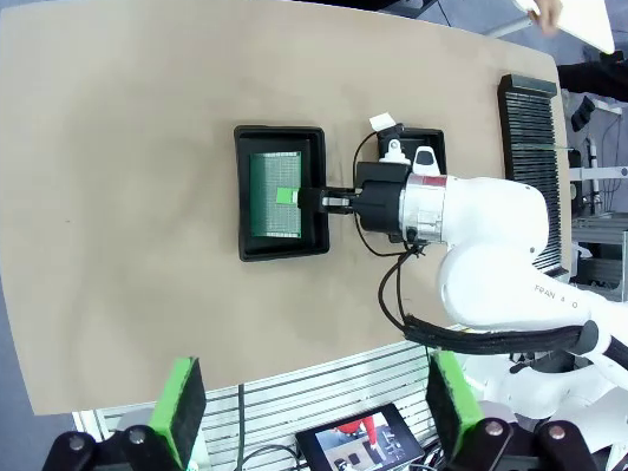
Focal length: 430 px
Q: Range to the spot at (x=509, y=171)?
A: 0.832 meters.
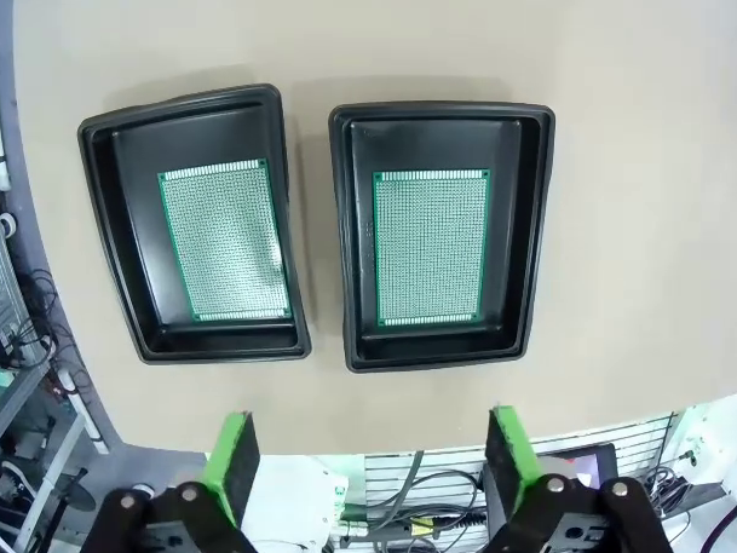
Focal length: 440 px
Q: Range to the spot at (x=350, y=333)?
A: 0.308 meters.
